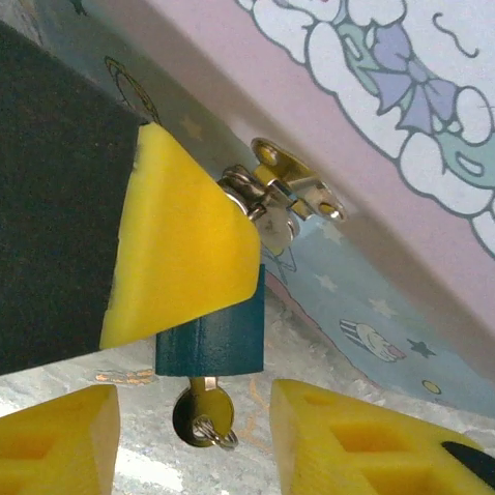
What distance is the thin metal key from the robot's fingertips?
0.1 inches
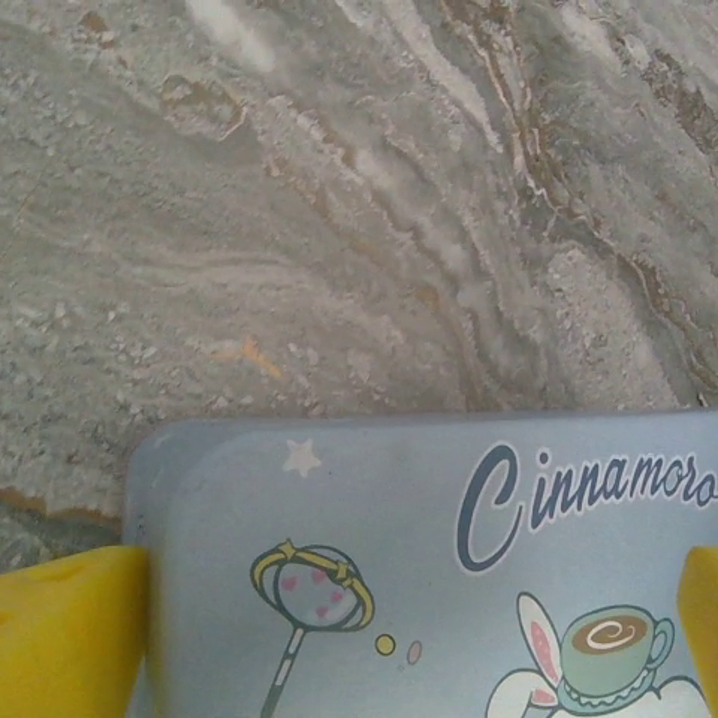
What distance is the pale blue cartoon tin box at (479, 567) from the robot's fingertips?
0.8 inches
